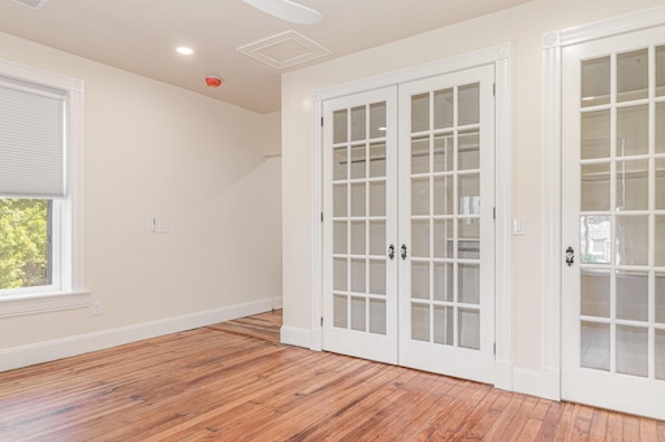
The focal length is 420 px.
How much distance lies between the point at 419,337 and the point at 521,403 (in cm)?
92

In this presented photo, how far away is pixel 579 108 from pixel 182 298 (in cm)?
426

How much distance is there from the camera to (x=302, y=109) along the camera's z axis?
4.20m

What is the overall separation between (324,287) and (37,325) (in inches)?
98.7

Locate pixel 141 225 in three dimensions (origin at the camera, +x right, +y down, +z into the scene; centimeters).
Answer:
(-200, 5, 449)

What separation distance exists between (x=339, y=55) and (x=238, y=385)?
2932 mm

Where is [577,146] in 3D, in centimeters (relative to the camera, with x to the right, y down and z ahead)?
(160, -49, 274)

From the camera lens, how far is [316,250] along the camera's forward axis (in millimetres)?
4040

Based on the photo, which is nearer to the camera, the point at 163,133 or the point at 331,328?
the point at 331,328

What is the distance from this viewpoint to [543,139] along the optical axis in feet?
9.35

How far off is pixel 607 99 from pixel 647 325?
4.70ft

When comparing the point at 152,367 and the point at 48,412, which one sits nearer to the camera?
the point at 48,412

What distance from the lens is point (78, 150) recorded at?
401 centimetres

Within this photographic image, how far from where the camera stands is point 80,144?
4023mm

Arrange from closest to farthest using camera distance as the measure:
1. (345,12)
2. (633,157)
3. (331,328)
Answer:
(633,157) < (345,12) < (331,328)

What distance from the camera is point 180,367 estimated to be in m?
3.54

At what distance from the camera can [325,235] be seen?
4005 mm

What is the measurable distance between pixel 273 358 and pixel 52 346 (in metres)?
1.94

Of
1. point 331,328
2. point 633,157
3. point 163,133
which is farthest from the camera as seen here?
point 163,133

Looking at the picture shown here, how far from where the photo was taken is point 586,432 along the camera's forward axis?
230 cm

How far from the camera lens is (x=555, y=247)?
279 cm

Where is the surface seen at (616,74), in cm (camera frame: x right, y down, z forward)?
(179, -92, 267)

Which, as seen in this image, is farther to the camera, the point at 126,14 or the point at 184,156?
the point at 184,156
